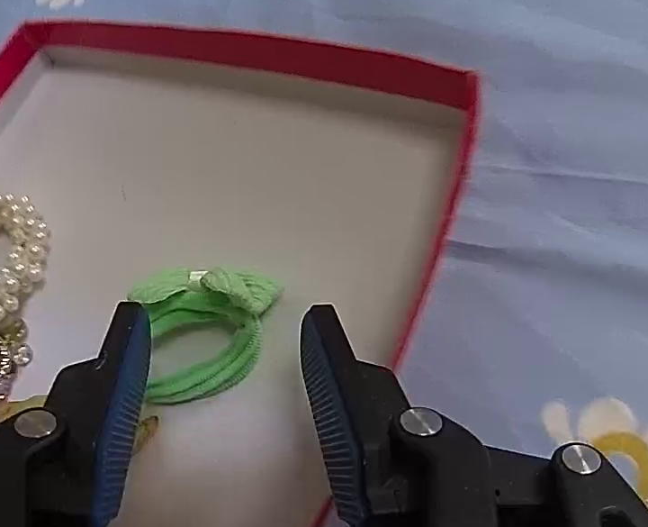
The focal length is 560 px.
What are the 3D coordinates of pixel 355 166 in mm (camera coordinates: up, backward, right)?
(31, -177, 10)

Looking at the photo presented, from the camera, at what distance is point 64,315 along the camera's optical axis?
17.7cm

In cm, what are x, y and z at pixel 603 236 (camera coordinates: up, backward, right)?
(0.5, -15.0, 8.3)

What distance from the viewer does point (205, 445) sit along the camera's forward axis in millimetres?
151

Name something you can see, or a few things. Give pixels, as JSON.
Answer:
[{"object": "green hair tie", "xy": [215, 365]}, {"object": "pearl bracelet", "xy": [17, 225]}]

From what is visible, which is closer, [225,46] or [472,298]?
[472,298]

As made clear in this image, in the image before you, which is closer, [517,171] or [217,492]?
[217,492]

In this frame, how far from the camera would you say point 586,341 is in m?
0.140

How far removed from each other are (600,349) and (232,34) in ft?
0.512

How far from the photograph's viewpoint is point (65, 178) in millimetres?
203

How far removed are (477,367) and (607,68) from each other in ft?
0.366

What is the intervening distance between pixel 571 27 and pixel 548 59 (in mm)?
19

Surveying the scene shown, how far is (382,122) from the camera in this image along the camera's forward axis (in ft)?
0.590

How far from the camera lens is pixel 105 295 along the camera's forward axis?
0.177 m

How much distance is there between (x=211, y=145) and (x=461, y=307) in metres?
0.104

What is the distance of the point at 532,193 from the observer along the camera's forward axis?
0.161 meters

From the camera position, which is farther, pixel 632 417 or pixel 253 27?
pixel 253 27

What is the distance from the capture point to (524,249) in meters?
0.155
